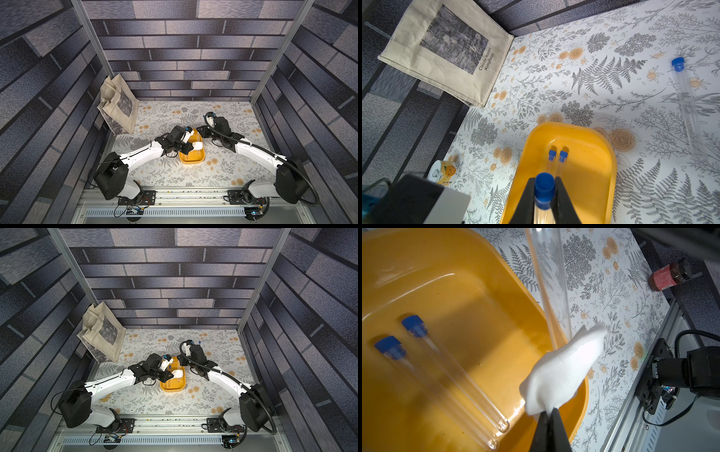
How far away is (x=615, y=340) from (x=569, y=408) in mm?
199

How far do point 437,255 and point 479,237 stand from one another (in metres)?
0.050

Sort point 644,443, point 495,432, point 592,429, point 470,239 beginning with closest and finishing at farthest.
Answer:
point 470,239 < point 495,432 < point 592,429 < point 644,443

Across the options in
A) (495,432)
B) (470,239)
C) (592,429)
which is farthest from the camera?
(592,429)

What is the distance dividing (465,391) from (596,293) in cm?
29.0

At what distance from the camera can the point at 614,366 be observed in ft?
0.958

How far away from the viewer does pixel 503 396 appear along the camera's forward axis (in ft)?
0.615

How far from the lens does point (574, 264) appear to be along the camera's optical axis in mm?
286

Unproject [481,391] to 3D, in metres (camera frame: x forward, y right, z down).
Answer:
(0.177, -0.072, 0.059)

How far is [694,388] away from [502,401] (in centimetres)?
36.2

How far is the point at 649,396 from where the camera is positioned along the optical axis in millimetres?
316

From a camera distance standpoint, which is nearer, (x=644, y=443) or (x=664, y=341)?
(x=644, y=443)

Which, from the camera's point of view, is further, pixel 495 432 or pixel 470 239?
pixel 495 432

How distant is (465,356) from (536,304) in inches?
4.09

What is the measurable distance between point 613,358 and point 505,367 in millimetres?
226

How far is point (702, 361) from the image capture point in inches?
10.03

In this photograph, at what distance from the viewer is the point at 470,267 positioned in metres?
0.176

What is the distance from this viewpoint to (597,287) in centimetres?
30.5

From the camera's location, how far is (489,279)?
178 millimetres

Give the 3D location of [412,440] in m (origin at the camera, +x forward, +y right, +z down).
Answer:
(0.134, -0.115, 0.083)

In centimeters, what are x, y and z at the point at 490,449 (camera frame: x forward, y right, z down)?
(17.2, -5.8, 12.0)

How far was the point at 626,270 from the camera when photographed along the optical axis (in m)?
0.369

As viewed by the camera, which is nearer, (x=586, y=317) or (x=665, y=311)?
(x=586, y=317)
